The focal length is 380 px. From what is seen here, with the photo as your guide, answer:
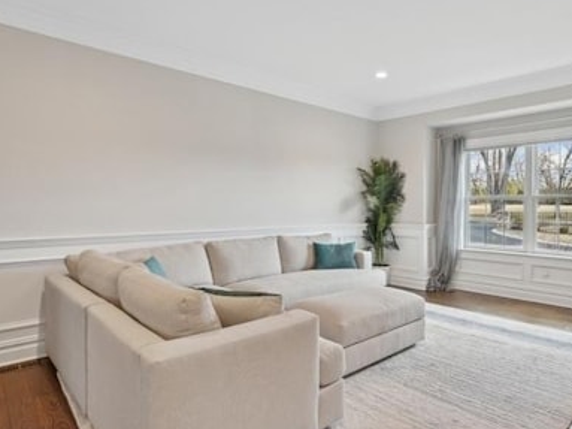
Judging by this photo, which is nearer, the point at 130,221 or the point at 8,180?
the point at 8,180

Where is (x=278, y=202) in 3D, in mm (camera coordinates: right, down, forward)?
(-55, -153, 4832)

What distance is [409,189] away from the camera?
555cm

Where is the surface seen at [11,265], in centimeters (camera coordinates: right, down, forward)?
(-205, 38, 321)

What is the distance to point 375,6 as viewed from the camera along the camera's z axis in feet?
9.36

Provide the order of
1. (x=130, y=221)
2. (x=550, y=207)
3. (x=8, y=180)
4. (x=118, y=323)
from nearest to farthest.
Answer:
(x=118, y=323), (x=8, y=180), (x=130, y=221), (x=550, y=207)

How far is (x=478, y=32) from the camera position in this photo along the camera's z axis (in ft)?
10.3

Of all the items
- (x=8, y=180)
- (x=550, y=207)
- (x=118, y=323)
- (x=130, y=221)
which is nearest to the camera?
(x=118, y=323)

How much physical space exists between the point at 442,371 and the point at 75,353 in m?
2.39

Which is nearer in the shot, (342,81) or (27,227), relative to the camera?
(27,227)

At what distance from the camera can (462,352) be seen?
302 centimetres

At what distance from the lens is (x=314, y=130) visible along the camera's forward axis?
5156mm

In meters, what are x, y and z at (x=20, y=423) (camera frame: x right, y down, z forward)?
(-1.46, 1.17, 2.37)

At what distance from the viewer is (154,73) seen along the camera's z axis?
3.84 metres

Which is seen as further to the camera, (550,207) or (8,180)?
(550,207)

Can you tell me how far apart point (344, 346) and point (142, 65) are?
309cm

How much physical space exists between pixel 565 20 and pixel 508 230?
2901 mm

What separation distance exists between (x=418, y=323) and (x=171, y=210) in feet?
8.47

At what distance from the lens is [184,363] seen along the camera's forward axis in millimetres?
1500

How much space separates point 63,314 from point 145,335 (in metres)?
1.28

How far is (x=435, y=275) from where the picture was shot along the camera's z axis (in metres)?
5.38

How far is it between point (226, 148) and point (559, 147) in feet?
13.4

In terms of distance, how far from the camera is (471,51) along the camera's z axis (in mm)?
3562
